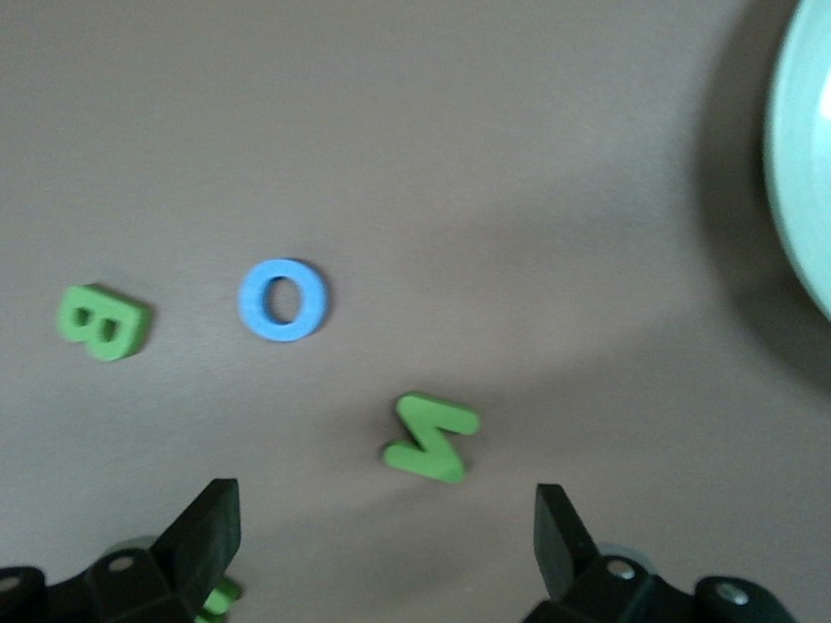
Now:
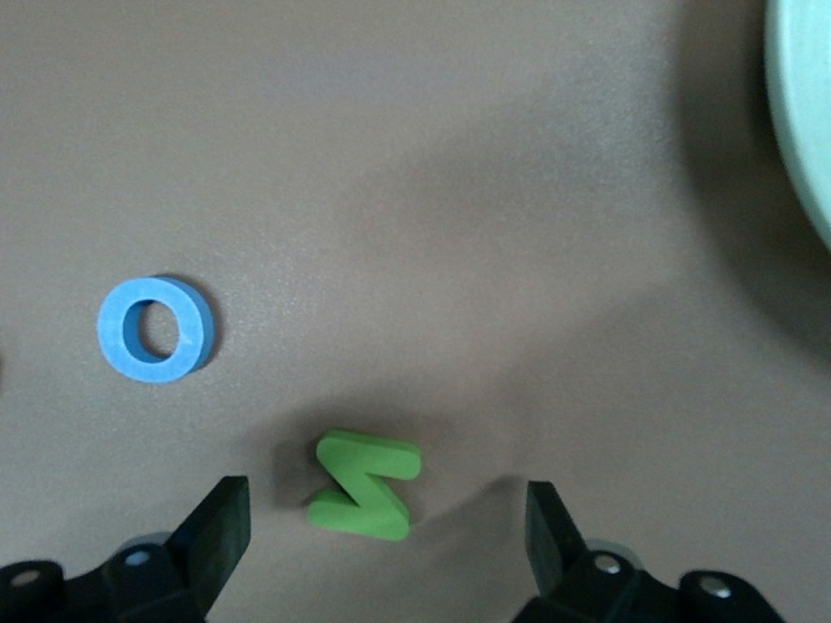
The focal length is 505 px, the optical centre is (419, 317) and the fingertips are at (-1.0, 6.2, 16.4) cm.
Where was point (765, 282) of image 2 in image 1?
[763, 318]
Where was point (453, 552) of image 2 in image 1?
[496, 498]
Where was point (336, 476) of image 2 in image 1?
[411, 427]
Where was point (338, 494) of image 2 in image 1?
[410, 442]
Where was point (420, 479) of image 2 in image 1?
[476, 436]
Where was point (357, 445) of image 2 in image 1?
[430, 404]
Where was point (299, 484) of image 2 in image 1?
[382, 430]
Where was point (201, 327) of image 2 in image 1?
[320, 302]
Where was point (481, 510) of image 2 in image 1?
[522, 467]
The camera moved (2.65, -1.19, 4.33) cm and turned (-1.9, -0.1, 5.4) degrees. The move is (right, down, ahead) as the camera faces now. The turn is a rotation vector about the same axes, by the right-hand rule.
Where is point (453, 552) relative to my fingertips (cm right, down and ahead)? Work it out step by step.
Same point in image 1: (496, 498)
Lens distortion: small
Corrected for the turn = (496, 498) rotated by (1.9, 0.1, -5.4) degrees = (512, 471)
Shift in y = 471 - 552 = -81 px
Pixels from centre = 471 - 317 = 154 px
Depth = (focal length * move down - pixels from centre * move ahead) / shift = (505 * (-1.19) - 154 * 4.33) / (-81) = (-600.95 - 666.82) / (-81) = -1267.77 / (-81) = 15.7 cm
Right of the camera = (x - centre x) * depth / focal length = (453 - 419) * 15.7 / 505 = 1.1 cm
Down from the camera = (y - centre y) * depth / focal length = (552 - 317) * 15.7 / 505 = 7.3 cm
Offset = (right, down, depth) - fingertips = (1.1, 7.3, 15.7) - (-1.0, 6.2, 16.4) = (2.1, 1.1, -0.7) cm
Between the fingers? maybe
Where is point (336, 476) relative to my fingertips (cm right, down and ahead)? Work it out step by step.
Same point in image 1: (411, 427)
Lens distortion: small
Corrected for the turn = (411, 427) rotated by (1.9, 0.1, -5.4) degrees = (421, 410)
Shift in x = 421 - 336 = 85 px
Pixels from centre = 421 - 419 = 2 px
Depth = (focal length * move right - pixels from centre * move ahead) / shift = (505 * 2.65 - 2 * 4.33) / 85 = (1338.25 - 8.66) / 85 = 1329.59 / 85 = 15.6 cm
Right of the camera = (x - centre x) * depth / focal length = (336 - 419) * 15.6 / 505 = -2.6 cm
Down from the camera = (y - centre y) * depth / focal length = (476 - 317) * 15.6 / 505 = 4.9 cm
Offset = (right, down, depth) - fingertips = (-2.6, 4.9, 15.6) - (-1.0, 6.2, 16.4) = (-1.6, -1.3, -0.8) cm
Between the fingers? maybe
